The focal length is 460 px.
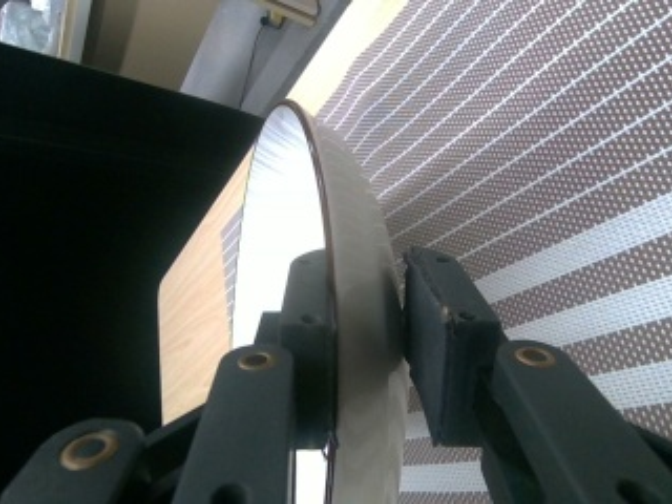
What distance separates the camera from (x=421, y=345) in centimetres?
8.7

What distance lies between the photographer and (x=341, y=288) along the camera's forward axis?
0.284ft

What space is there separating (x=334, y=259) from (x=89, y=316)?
1.361 m

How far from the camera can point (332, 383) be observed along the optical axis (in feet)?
0.255

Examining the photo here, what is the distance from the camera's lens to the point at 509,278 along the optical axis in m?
0.179

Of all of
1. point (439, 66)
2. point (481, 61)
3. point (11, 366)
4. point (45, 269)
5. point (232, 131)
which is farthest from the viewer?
point (232, 131)

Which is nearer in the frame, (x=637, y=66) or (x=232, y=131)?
(x=637, y=66)

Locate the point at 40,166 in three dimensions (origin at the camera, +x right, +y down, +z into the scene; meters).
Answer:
(-0.809, -0.233, 1.231)

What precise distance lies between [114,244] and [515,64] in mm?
1387

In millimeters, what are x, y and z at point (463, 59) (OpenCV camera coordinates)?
(57, -87, 206)

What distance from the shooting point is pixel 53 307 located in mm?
1210

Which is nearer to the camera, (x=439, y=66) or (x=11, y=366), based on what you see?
(x=439, y=66)

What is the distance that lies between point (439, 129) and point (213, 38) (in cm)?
215.6

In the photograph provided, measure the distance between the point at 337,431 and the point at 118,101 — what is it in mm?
1395

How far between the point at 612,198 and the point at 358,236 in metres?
0.102

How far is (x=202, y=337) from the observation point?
0.469m

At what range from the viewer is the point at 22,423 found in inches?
42.74

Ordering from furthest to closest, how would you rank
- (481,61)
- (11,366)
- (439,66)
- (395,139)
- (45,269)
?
(45,269) → (11,366) → (395,139) → (439,66) → (481,61)

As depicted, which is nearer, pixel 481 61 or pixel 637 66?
pixel 637 66

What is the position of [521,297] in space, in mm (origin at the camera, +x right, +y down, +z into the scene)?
(71, 17, 174)

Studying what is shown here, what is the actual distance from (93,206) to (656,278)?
142.7 centimetres

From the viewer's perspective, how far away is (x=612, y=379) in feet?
0.481

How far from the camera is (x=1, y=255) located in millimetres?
1181
